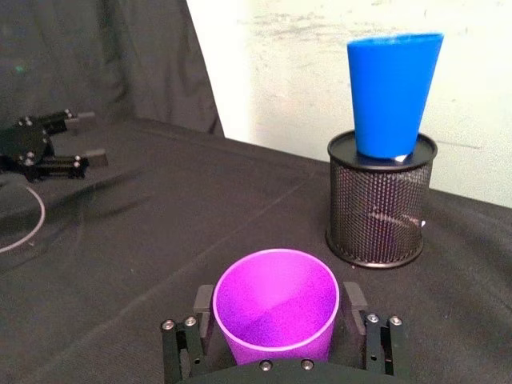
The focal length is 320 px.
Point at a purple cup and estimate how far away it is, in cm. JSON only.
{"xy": [276, 299], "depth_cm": 17.3}
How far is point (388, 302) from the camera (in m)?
0.238
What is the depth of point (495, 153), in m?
0.537
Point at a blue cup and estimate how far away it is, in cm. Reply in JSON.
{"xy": [392, 68], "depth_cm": 20.3}
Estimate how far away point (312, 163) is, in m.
0.468
